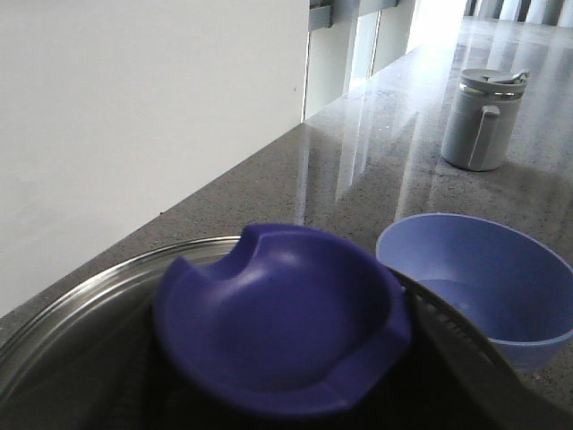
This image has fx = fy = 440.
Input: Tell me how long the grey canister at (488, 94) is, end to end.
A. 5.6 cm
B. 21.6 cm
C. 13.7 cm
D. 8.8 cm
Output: C. 13.7 cm
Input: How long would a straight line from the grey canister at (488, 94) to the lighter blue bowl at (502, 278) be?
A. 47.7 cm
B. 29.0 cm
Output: B. 29.0 cm
